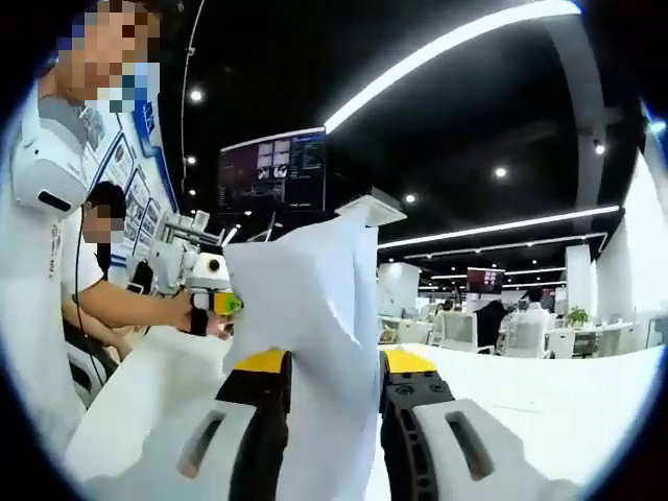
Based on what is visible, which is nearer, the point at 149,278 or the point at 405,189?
the point at 149,278

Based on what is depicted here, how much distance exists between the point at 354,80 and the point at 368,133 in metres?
0.807

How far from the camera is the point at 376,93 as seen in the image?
58.17 inches

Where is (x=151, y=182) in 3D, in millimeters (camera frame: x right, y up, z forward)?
(-2881, 1128, 2439)

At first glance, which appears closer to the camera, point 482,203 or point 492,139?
point 492,139

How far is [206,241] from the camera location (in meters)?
4.645

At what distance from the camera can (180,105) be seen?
189.3cm

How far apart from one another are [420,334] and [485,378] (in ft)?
11.106

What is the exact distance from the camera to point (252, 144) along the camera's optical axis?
2.970 feet

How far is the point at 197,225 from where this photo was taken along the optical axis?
4.318m

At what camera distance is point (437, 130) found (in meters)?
2.147

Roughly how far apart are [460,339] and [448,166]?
2.331 metres

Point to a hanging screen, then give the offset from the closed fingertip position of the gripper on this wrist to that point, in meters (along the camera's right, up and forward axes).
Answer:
[273, 172], offset (-0.274, 0.407, 0.760)

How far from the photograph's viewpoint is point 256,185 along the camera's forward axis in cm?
92.2

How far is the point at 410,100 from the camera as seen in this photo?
6.014ft

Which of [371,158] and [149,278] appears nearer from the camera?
[149,278]

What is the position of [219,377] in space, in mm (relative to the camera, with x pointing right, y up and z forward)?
(-197, -213, 296)

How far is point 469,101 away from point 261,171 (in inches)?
88.75

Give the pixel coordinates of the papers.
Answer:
(313,324)
